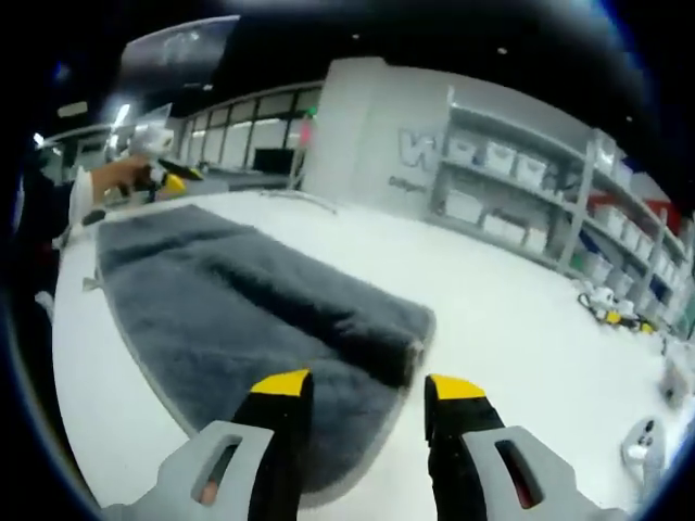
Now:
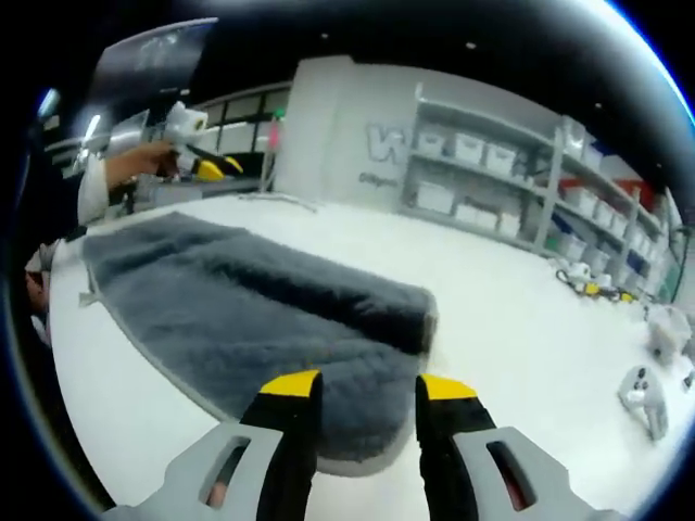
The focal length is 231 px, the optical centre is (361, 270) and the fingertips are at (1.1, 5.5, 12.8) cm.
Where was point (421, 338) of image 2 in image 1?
[403, 368]
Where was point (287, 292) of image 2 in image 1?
[271, 300]
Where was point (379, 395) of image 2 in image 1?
[342, 428]
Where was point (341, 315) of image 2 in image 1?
[321, 331]
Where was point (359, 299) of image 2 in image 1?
[341, 317]
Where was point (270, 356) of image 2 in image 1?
[234, 367]
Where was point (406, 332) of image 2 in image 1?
[387, 360]
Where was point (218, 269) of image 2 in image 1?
[213, 268]
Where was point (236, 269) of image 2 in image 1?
[229, 270]
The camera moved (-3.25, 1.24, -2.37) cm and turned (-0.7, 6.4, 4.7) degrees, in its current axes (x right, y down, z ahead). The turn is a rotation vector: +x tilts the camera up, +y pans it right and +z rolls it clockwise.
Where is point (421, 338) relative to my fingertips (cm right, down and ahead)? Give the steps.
In image 1: (403, 368)
Lens distortion: small
With the camera's turn undone = (403, 368) rotated by (0.7, -6.4, -4.7) degrees = (384, 361)
Disparity in x = 384 - 421 = -37 px
Pixels from centre = 384 - 361 = 23 px
Depth = (focal length * move right - pixels from centre * move ahead) / disparity = (231 * (-3.25) - 23 * (-2.37)) / (-37) = (-750.75 - (-54.51)) / (-37) = -696.24 / (-37) = 18.8 cm
Right of the camera ~ 5.2 cm
Down from the camera ~ 5.8 cm
From the fingertips = (right, down, depth) - fingertips = (5.2, 5.8, 18.8) - (1.1, 5.5, 12.8) = (4.1, 0.3, 6.0) cm
Would the fingertips close on that exact spot? no
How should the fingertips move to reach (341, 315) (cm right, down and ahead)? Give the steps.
In image 1: (321, 331)
Lens distortion: small
With the camera's turn undone = (321, 331) rotated by (0.7, -6.4, -4.7) degrees = (299, 334)
Disparity in x = 299 - 341 = -42 px
Pixels from centre = 299 - 361 = -62 px
Depth = (focal length * move right - pixels from centre * move ahead) / disparity = (231 * (-3.25) - (-62) * (-2.37)) / (-42) = (-750.75 - 146.94) / (-42) = -897.69 / (-42) = 21.4 cm
Right of the camera = (x - centre x) * depth / focal length = (341 - 361) * 21.4 / 231 = -1.9 cm
Down from the camera = (y - centre y) * depth / focal length = (315 - 270) * 21.4 / 231 = 4.2 cm
From the fingertips = (right, down, depth) - fingertips = (-1.9, 4.2, 21.4) - (1.1, 5.5, 12.8) = (-3.0, -1.3, 8.6) cm
Would the fingertips close on that exact spot? no
